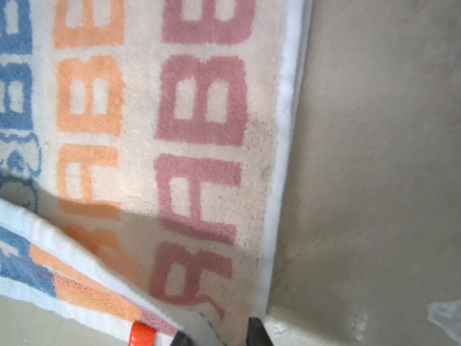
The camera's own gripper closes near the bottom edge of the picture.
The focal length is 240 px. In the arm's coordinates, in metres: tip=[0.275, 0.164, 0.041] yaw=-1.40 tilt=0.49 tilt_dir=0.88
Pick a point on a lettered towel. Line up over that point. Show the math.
Lettered towel: pixel (105, 109)
Going straight down, the gripper lands at: (231, 311)
Error right in the image ≈ -0.062 m
Error up in the image ≈ 0.090 m
Image right, in the arm's axes = (cos(yaw), sin(yaw)) = (cos(-1.40), sin(-1.40)) = (0.170, -0.985)
Image up, in the arm's axes = (-sin(yaw), cos(yaw)) = (0.985, 0.170)
Move = error right × image right + error up × image up = -0.062 × (0.170, -0.985) + 0.090 × (0.985, 0.170) = (0.078, 0.076) m
Goal = tip + move = (0.275, 0.164) + (0.078, 0.076) = (0.353, 0.240) m
Length of the move = √(0.078² + 0.076²) = 0.109 m
Lined up before moving (within 0.02 m)? 0.109 ≥ 0.02, so no
